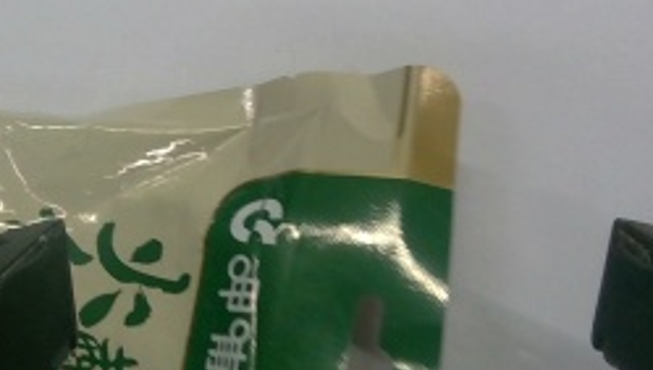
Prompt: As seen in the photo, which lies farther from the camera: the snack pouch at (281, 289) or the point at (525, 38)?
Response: The point at (525, 38) is the farther one.

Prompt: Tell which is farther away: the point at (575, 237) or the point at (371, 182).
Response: It's the point at (575, 237).

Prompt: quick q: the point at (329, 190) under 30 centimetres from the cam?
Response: yes

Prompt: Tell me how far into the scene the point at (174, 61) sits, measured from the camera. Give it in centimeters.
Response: Looks like 16.9 centimetres.

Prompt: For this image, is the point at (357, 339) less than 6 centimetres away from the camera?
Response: no

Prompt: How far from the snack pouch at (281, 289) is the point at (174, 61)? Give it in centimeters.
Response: roughly 9.5 centimetres

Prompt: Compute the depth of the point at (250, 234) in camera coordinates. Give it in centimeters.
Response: About 11.1 centimetres from the camera.

